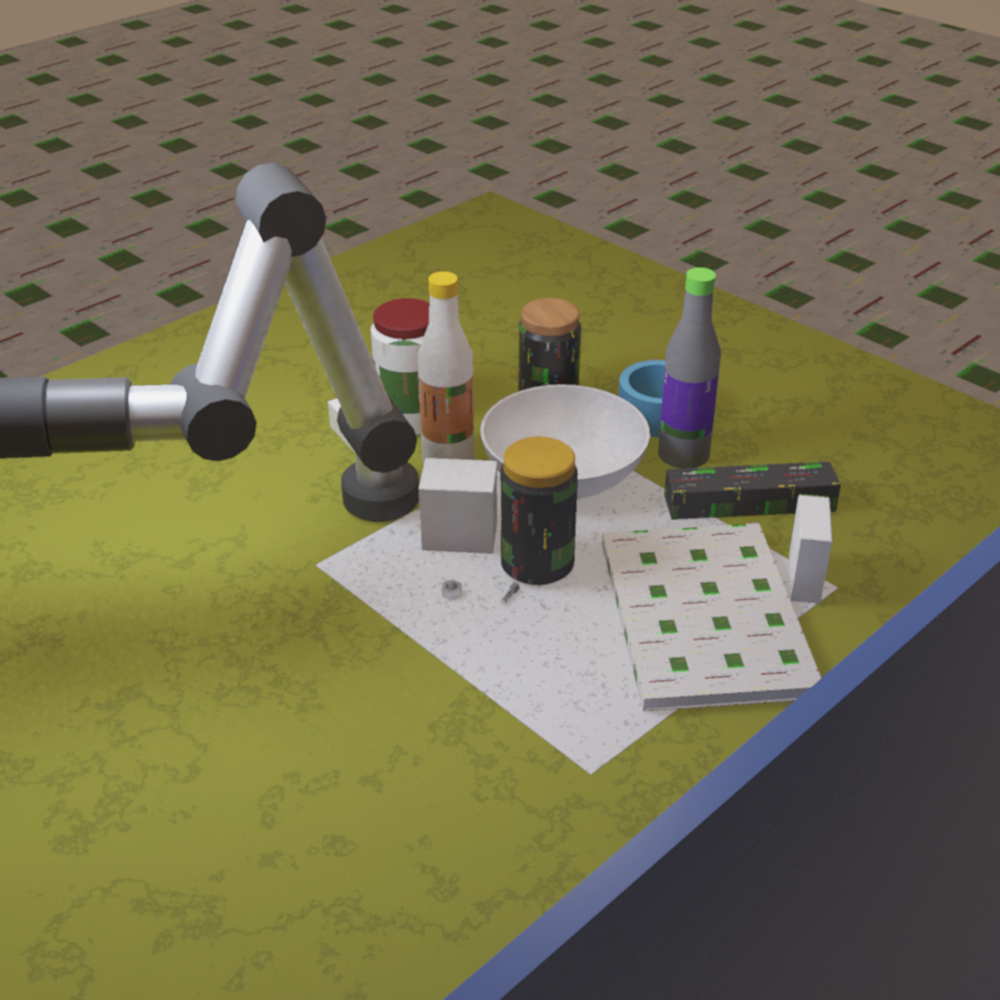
closer to camera: the box near (458,505) or the point at (253,67)?
box near (458,505)
Which is further into the scene, the point at (566,923) or the point at (345,485)?
point at (345,485)
What is the distance between the camera and the point at (308,382) (metres)? A rough figure will do. Leave out the unit.
1.7
Are the camera and the nut near (451,589) separated by more than 0.9 metres?
Yes.
What distance separates the point at (88,399) from the camera (metres)? A rough figure will do. Leave out the unit.
1.2
